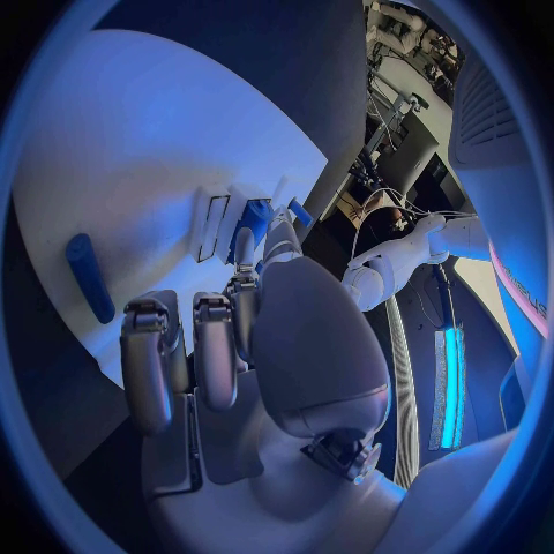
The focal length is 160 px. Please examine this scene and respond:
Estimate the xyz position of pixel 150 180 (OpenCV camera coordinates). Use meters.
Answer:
(-0.068, -0.043, 0.064)

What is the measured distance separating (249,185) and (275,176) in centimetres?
4.3

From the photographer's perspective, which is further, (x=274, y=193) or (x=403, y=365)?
(x=403, y=365)

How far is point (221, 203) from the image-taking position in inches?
4.27

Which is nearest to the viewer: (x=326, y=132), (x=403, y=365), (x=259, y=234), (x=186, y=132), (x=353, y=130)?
(x=186, y=132)

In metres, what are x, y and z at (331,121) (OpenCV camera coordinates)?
(0.092, -0.192, 0.186)

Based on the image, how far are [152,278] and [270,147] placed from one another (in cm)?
14.1

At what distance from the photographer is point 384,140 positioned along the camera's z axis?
92.1 centimetres

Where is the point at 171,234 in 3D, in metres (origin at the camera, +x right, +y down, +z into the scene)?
(-0.076, -0.025, 0.100)

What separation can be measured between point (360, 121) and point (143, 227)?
1.517ft

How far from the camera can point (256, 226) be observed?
13.5 centimetres

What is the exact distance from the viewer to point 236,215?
0.418ft

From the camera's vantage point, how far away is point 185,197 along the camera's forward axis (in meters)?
0.092

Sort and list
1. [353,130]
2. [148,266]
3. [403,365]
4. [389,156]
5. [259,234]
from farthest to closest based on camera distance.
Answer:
[403,365], [389,156], [353,130], [259,234], [148,266]

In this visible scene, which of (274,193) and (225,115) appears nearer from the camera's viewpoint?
(225,115)

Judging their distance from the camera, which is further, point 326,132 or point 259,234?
point 326,132

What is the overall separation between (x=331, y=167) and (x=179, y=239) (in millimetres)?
376

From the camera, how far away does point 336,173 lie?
0.412m

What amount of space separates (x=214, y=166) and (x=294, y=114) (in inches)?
3.73

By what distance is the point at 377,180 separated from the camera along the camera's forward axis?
58.1 cm

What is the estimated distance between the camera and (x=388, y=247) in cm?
33.1

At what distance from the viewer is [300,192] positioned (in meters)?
0.260

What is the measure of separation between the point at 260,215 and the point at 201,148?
0.066 meters
